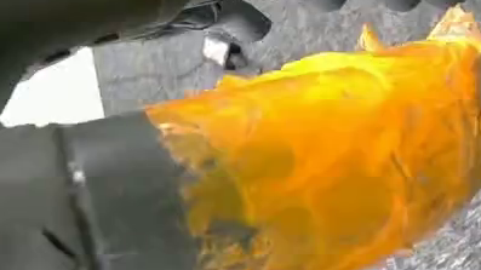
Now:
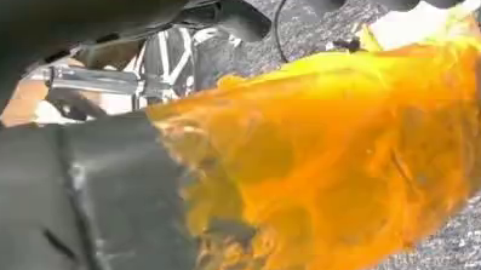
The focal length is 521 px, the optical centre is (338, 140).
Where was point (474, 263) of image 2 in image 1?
out of view
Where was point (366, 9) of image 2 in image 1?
hidden
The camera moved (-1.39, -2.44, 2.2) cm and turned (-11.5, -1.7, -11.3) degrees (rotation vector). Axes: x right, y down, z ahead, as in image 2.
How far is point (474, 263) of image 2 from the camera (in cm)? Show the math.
In image 1: out of view, so can't triangulate
Depth by eye ≈ 62.9 cm
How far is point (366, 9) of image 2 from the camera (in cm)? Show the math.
In image 1: hidden, so can't triangulate
Depth by eye ≈ 72.0 cm
